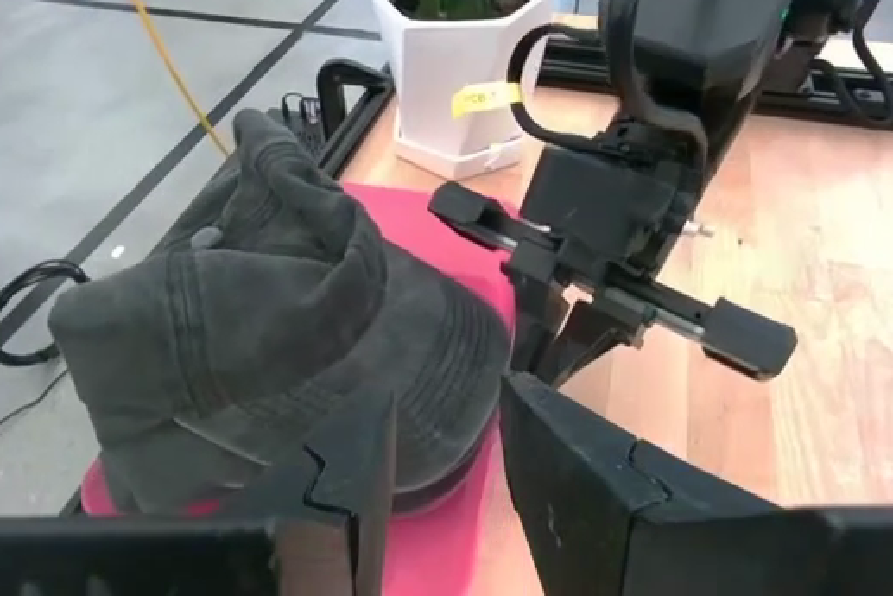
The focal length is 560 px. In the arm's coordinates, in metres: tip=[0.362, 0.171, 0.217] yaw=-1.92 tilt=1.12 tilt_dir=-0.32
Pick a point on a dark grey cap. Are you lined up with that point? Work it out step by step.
Dark grey cap: at (278, 317)
Where the gripper would land if it went straight down: below the image
Gap right in the image ≈ -0.062 m
Gap up in the image ≈ 0.092 m
Image right, in the arm's axes = (cos(yaw), sin(yaw)) = (cos(-1.92), sin(-1.92)) = (-0.342, -0.940)
Image up, in the arm's axes = (-sin(yaw), cos(yaw)) = (0.940, -0.342)
Move = gap right × image right + gap up × image up = -0.062 × (-0.342, -0.940) + 0.092 × (0.940, -0.342) = (0.108, 0.027) m
Target = tip + move = (0.362, 0.171) + (0.108, 0.027) = (0.470, 0.198) m
Distance to move = √(0.108² + 0.027²) = 0.111 m
Lined up (within 0.02 m)? 0.111 ≥ 0.02, so no
